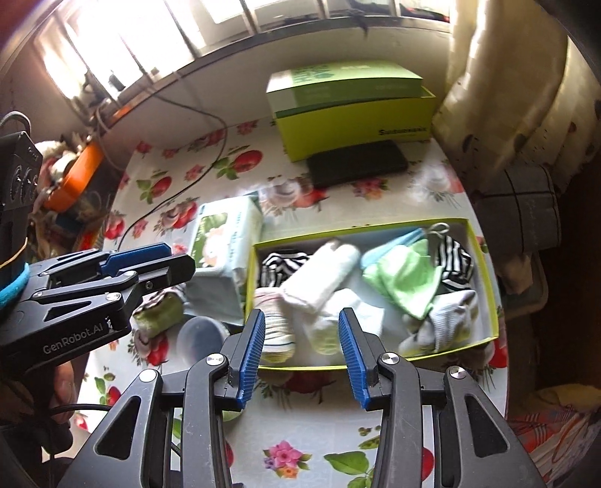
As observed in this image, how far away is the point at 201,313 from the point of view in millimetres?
273

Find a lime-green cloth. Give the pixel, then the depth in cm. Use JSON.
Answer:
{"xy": [406, 282], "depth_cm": 21.9}

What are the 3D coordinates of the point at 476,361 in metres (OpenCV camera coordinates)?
(0.206, 0.124, 0.188)

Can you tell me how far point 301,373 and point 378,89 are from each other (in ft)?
1.33

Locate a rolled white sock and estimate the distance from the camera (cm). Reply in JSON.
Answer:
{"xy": [322, 273], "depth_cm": 24.1}

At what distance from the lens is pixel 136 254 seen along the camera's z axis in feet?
0.47

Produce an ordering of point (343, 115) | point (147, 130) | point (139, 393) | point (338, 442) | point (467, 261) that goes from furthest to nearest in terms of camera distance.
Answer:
point (147, 130) > point (343, 115) > point (467, 261) > point (338, 442) > point (139, 393)

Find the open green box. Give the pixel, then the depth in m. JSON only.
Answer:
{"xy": [484, 277], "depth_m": 0.203}

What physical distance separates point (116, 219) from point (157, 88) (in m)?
0.34

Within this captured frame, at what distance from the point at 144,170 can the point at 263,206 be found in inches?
16.65

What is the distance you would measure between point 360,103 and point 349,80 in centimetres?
4.5

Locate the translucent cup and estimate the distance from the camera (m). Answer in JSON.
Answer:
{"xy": [200, 338], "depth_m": 0.229}

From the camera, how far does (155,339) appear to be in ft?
1.00

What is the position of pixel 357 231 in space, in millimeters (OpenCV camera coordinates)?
(69, -28, 269)

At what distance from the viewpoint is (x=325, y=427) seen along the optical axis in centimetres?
20.4

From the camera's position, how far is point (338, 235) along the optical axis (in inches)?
10.81

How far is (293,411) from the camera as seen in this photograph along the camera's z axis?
22.1 centimetres

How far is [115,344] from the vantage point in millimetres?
324

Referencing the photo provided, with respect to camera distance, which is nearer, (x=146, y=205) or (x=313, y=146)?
(x=313, y=146)

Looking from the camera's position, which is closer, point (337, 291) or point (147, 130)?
point (337, 291)

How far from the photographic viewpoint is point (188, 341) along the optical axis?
0.23m
